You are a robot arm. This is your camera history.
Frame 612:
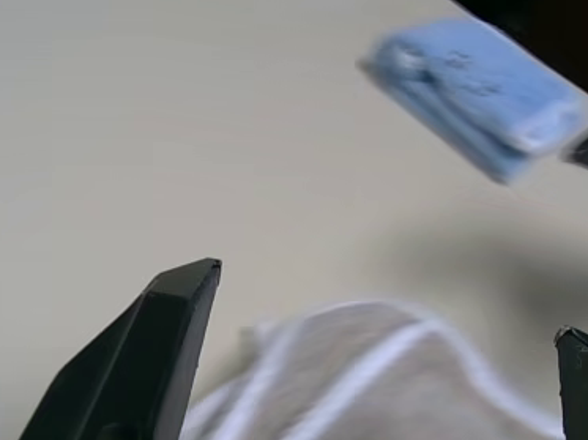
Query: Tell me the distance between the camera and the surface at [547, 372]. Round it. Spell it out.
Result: thirty-four centimetres
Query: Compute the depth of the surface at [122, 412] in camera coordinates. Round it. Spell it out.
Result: eight centimetres
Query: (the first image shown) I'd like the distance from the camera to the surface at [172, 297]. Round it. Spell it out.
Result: eleven centimetres
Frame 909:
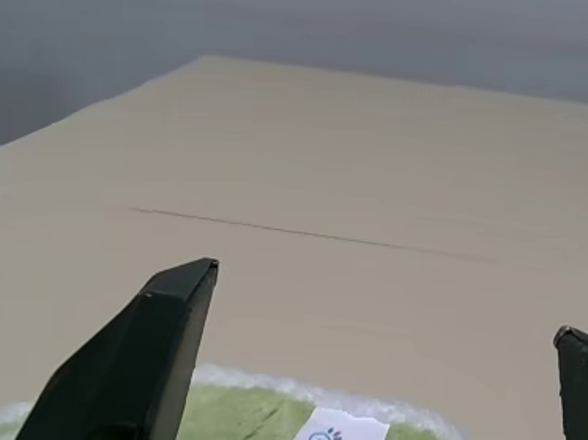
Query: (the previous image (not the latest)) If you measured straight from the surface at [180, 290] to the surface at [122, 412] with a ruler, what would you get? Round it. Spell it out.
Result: three centimetres
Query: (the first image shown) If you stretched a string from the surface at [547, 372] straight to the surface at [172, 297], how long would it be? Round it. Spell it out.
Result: thirty centimetres
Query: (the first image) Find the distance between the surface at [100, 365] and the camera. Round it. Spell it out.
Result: nine centimetres
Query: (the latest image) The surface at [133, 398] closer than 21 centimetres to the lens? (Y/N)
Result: Y
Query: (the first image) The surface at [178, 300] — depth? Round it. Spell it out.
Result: ten centimetres
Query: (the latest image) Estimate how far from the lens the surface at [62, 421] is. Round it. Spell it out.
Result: eight centimetres
